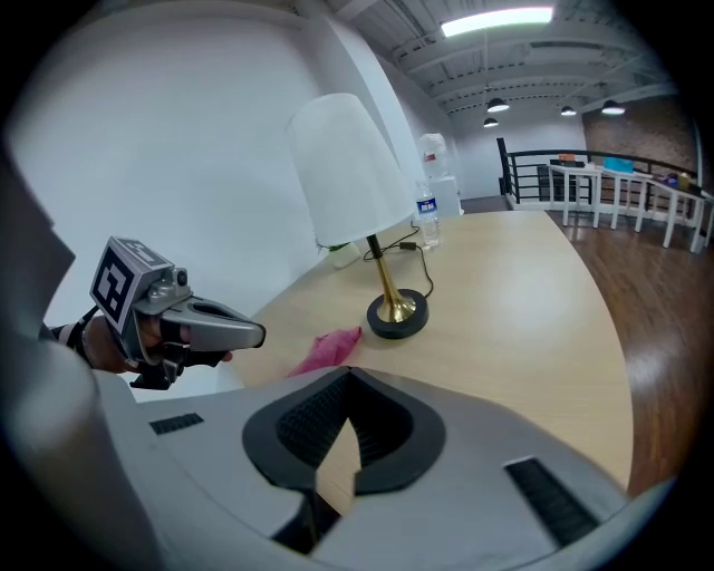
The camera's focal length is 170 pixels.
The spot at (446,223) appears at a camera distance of 698 millimetres.
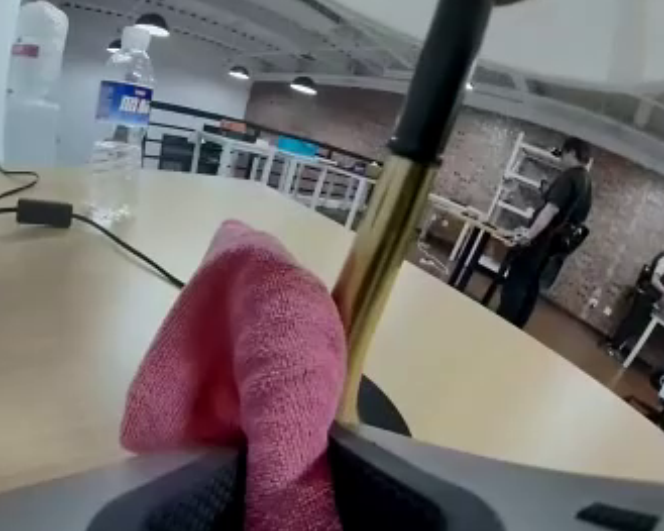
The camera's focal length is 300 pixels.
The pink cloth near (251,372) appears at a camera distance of 92 millimetres.
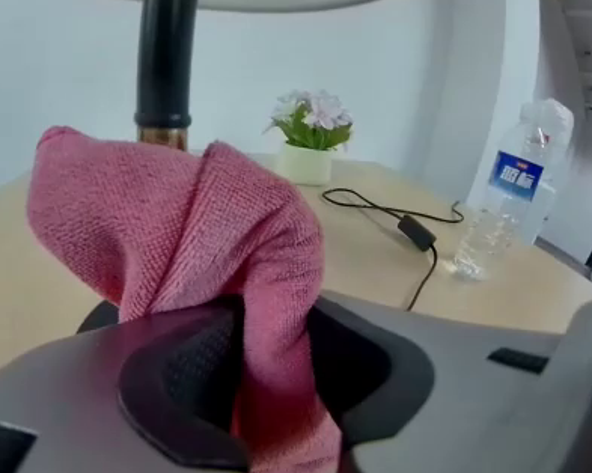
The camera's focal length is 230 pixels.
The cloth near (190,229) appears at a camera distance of 70 millimetres.
